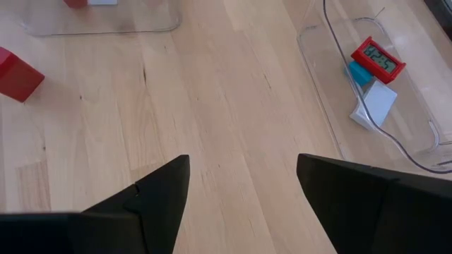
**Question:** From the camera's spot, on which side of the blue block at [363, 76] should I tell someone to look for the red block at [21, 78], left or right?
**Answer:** left

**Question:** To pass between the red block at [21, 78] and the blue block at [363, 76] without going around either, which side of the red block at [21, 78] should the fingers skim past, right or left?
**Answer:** right

